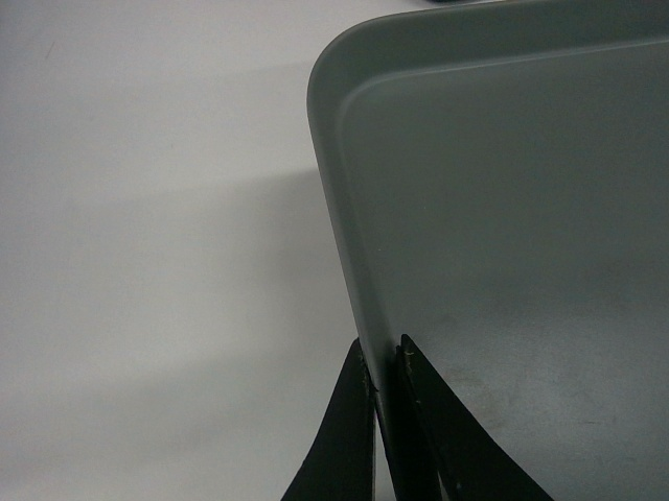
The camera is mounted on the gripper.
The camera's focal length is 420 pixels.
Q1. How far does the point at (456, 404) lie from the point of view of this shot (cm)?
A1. 7.6 cm

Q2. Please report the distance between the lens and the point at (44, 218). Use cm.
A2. 20.7 cm

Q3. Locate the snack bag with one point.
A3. snack bag not visible

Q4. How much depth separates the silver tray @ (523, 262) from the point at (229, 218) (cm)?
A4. 9.2 cm

